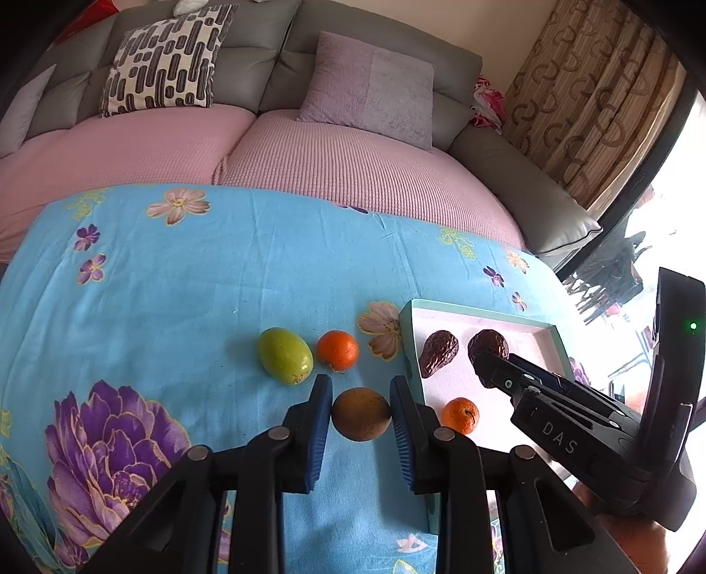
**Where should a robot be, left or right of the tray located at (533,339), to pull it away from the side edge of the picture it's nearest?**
Left

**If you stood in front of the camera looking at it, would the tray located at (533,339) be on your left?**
Yes

